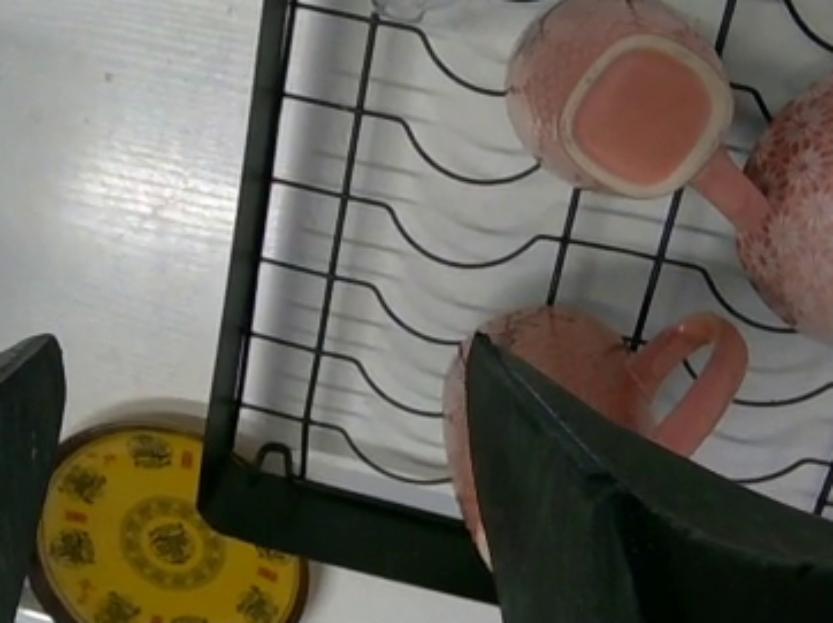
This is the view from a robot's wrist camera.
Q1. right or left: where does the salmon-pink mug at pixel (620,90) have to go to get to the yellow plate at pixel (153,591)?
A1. left

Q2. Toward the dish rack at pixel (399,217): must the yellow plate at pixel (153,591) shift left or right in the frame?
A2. right

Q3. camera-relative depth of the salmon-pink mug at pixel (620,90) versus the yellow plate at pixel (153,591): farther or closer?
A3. closer

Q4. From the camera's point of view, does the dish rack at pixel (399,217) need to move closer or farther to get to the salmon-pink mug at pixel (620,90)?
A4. closer

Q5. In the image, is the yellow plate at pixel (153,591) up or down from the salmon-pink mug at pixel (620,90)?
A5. down

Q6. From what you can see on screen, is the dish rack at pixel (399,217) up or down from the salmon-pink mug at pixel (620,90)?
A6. down

